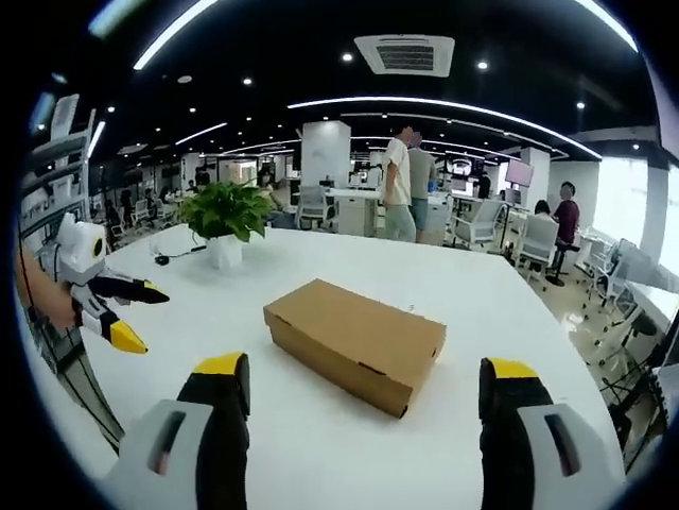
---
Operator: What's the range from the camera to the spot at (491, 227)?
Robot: around 2.4m
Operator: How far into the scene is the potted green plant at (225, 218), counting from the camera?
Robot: around 0.6m
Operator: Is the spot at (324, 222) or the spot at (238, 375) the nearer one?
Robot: the spot at (238, 375)
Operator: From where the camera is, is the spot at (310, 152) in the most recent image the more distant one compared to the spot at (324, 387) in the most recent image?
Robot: yes
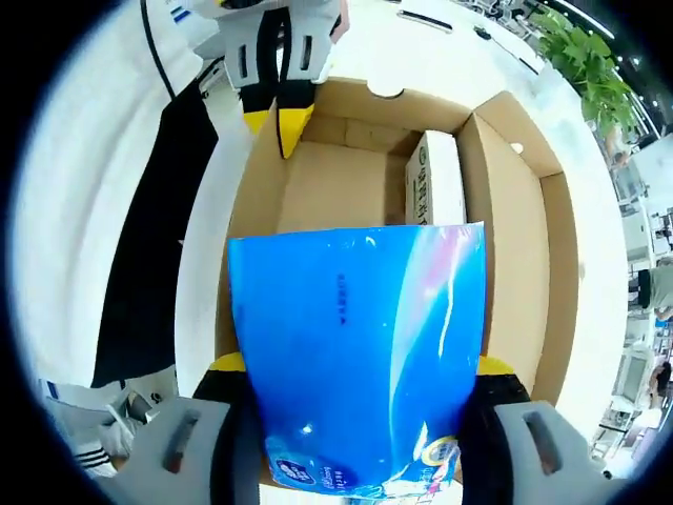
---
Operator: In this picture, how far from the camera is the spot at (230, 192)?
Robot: around 0.2m
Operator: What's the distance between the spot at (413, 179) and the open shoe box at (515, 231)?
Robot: around 0.1m
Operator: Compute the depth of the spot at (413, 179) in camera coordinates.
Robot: around 0.2m
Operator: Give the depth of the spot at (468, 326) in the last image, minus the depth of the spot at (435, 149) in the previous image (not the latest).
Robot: -5.7m
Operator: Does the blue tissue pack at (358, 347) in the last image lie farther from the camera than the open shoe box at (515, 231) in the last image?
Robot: no
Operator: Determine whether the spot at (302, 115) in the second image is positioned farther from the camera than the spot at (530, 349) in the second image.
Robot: no
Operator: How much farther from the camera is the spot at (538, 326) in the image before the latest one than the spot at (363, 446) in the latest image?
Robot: 0.4m
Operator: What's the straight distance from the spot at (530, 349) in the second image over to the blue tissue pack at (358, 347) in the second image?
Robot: around 0.2m
